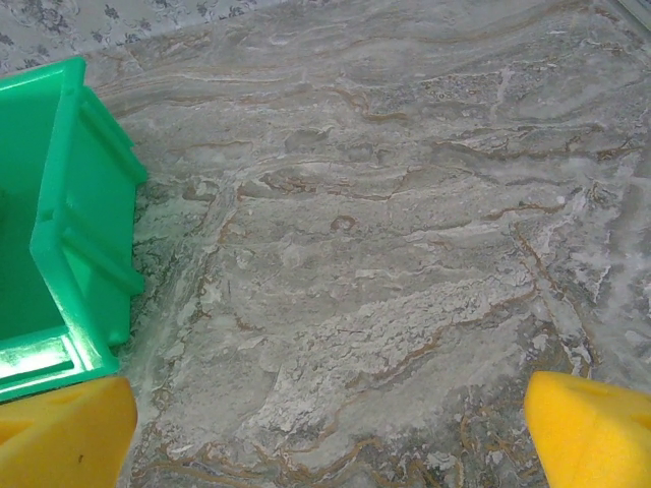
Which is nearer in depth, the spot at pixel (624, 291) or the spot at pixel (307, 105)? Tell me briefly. The spot at pixel (624, 291).
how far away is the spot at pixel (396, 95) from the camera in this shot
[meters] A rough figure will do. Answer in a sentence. The depth is 0.29m.
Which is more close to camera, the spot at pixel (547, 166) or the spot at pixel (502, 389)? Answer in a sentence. I'd say the spot at pixel (502, 389).
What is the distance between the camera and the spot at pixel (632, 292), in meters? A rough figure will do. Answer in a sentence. Its depth is about 0.19m.
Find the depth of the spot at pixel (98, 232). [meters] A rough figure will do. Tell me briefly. Roughly 0.20m.
